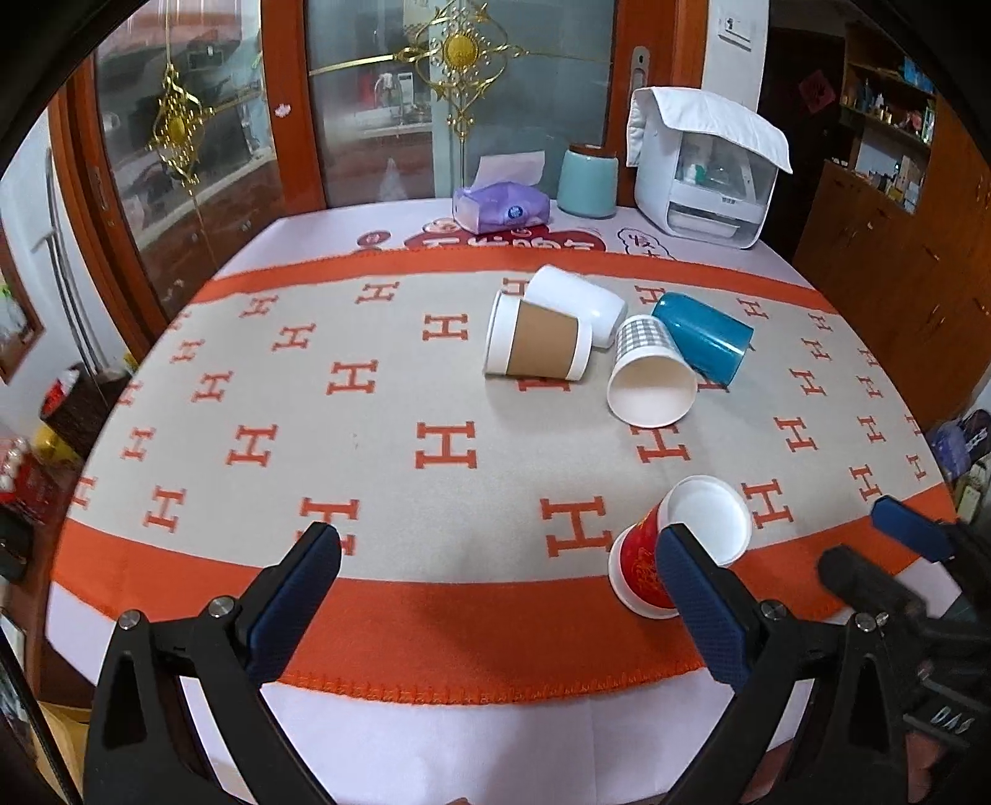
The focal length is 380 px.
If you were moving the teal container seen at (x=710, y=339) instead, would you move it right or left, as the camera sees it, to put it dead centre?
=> Left
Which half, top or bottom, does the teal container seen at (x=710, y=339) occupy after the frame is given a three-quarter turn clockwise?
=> Top
